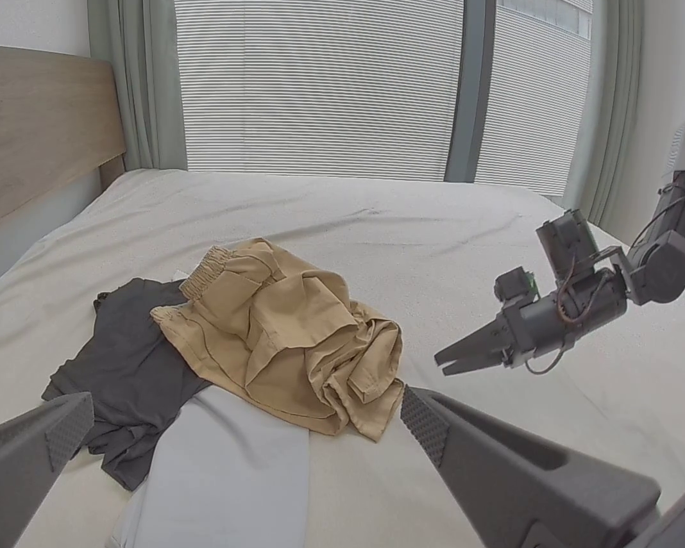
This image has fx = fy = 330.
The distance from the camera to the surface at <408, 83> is 148 centimetres.
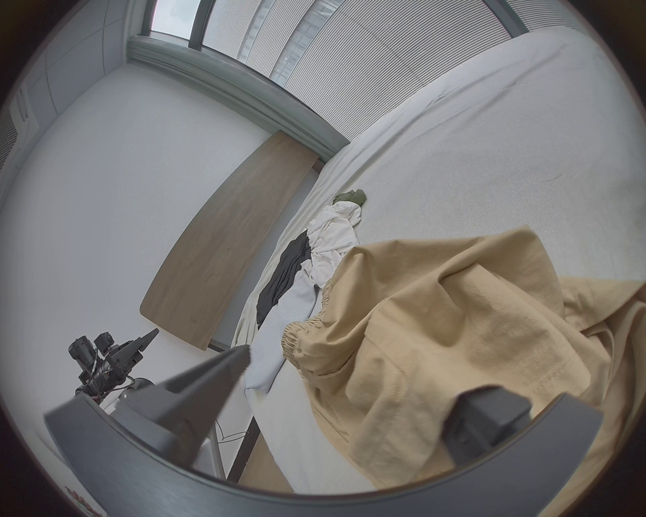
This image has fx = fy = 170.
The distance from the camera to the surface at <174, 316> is 66 centimetres.
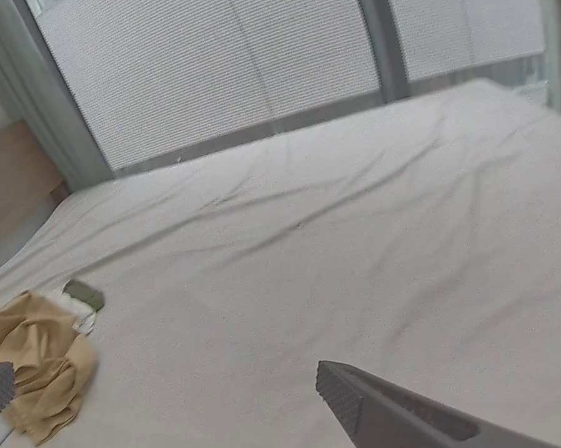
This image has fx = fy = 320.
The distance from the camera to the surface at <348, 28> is 126 centimetres.
